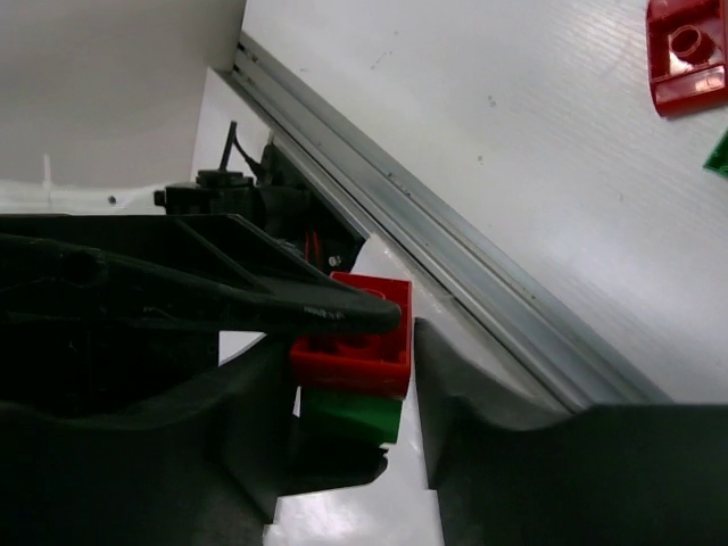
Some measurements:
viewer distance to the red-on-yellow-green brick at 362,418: 127 mm.
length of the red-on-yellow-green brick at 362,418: 28 mm.
